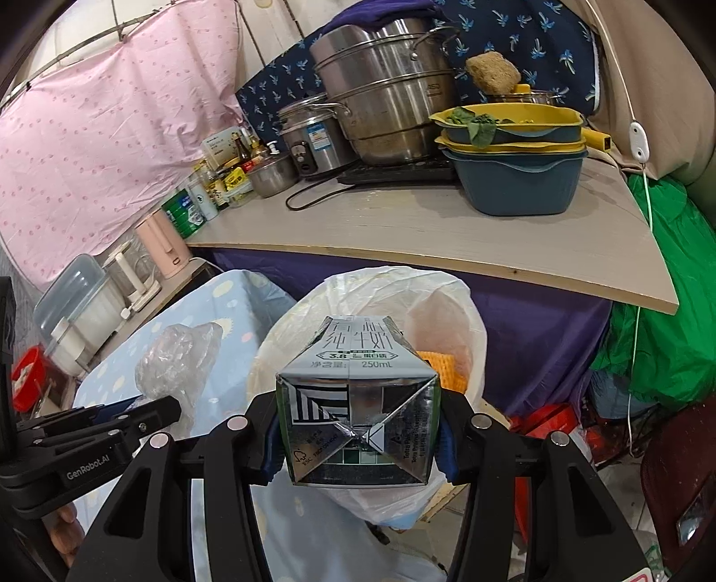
[request] Distance of the point at 262,438 from the lens, in inches? Reply in plain English.
[reply] Depth: 2.9 inches.
[request] Is it the case that the point at 443,82 is closer to the camera than the point at 183,356?
[reply] nope
[request] How far apart are the point at 472,231 and the point at 183,356 in real space, point to point, in inches? Reply in plain English.
[reply] About 13.5 inches.
[request] Using depth, how far is the point at 269,181 from the point at 194,185, in inches? Reply in plain English.
[reply] Roughly 15.3 inches.
[request] Please compute the straight-line distance between the point at 505,208 and the point at 262,438. Use inches. Reply in plain English.
[reply] About 14.9 inches, straight-line.
[request] Is the point at 505,208 or is the point at 194,185 the farther one from the camera? Reply in plain English.
[reply] My answer is the point at 194,185.
[request] the camera and the point at 269,181 less than 55 inches apart?
[reply] yep
[request] So how far away from us is the point at 472,231 in this picture, in inches? Reply in plain English.
[reply] Maybe 13.2 inches.
